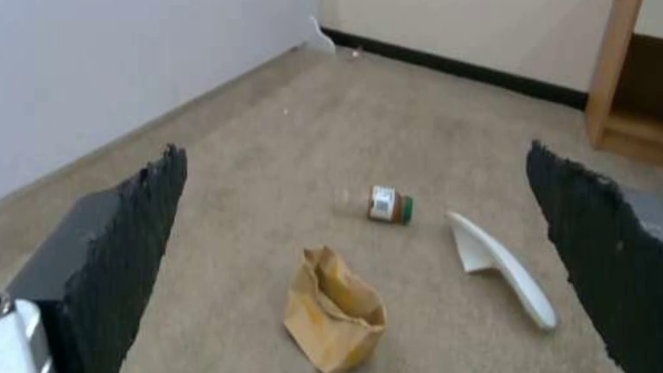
est. length of the bottle: 94 mm
the bottle depth from viewpoint: 882 mm
